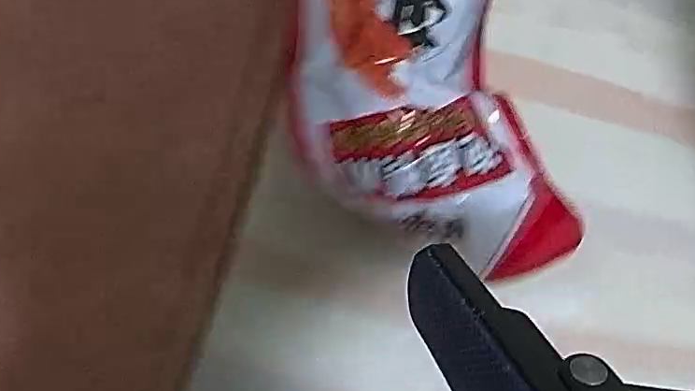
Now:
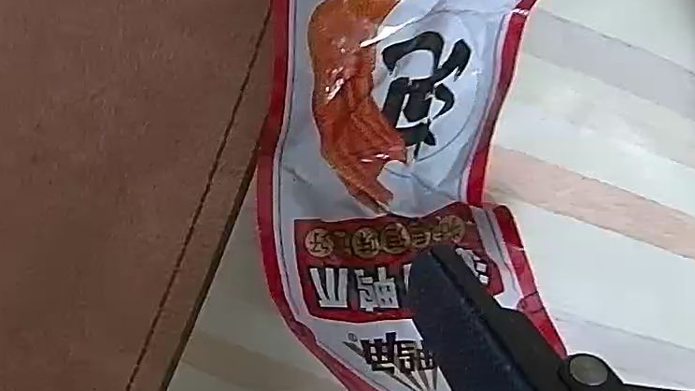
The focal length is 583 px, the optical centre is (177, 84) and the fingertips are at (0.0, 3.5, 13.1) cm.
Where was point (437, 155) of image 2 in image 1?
[439, 54]
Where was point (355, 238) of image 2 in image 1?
[376, 130]
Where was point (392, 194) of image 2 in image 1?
[404, 88]
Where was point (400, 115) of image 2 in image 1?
[404, 23]
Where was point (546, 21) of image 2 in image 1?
out of view
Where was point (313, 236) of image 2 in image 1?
[340, 133]
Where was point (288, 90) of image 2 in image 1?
[306, 11]
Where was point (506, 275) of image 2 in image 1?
[513, 158]
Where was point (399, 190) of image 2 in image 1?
[410, 85]
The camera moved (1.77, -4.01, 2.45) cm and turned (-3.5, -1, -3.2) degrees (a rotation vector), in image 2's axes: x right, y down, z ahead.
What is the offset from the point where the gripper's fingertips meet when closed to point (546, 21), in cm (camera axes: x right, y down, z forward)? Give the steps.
Same point in image 1: out of view, so can't triangulate
Depth by eye ≈ 18.3 cm
Right of the camera ≈ 13.6 cm
Down from the camera ≈ -2.3 cm
From the fingertips = (right, down, depth) − fingertips = (13.6, -2.3, 18.3) − (0.0, 3.5, 13.1) = (13.6, -5.8, 5.2) cm
Would closing now pinch that exact spot? no
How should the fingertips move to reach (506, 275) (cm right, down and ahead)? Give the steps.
Same point in image 1: (513, 158)
Lens distortion: too large to triangulate
Depth by eye ≈ 14.1 cm
Right of the camera ≈ 9.4 cm
Down from the camera ≈ 5.5 cm
From the fingertips = (right, down, depth) − fingertips = (9.4, 5.5, 14.1) − (0.0, 3.5, 13.1) = (9.4, 2.0, 1.0) cm
Would closing now pinch that exact spot? no
